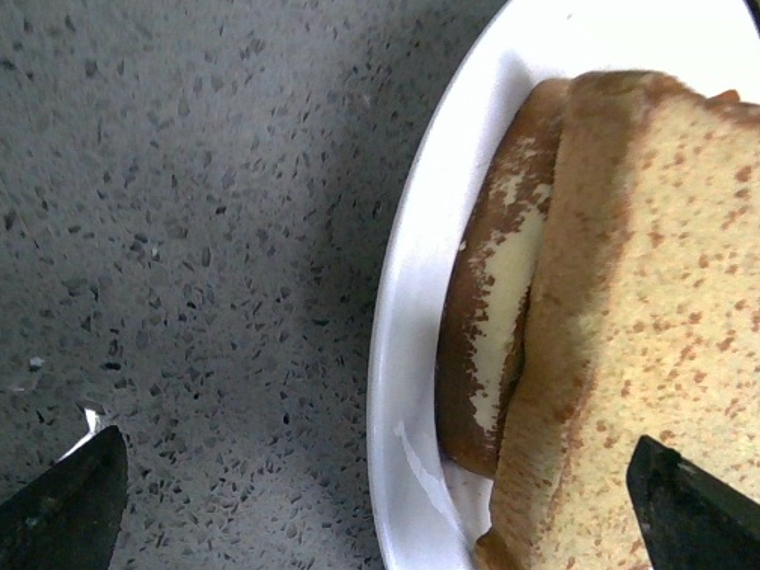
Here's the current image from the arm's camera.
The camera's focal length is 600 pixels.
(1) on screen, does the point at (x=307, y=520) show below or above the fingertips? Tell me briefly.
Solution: The point at (x=307, y=520) appears below the fingertips in the picture.
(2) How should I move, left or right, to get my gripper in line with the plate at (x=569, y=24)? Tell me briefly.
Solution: Going by the photo, right.
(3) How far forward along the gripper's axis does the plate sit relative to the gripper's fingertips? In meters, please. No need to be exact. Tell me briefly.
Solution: 0.07 meters or so.
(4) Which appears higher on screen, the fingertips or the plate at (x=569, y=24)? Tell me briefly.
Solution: In the camera image, the plate at (x=569, y=24) appears higher than the fingertips.
